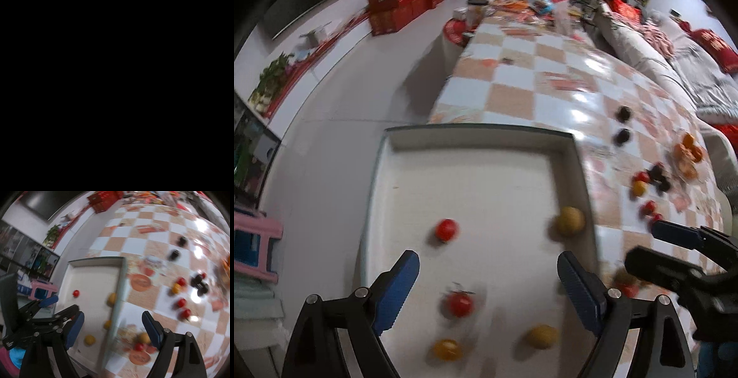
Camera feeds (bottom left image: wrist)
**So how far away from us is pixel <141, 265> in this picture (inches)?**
8.0in

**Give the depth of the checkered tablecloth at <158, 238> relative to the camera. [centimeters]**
20.3cm

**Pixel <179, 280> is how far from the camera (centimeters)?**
14.5cm

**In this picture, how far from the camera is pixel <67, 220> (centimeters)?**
127.8cm

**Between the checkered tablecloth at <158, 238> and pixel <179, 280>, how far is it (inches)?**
5.6in

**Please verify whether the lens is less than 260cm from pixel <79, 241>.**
Yes

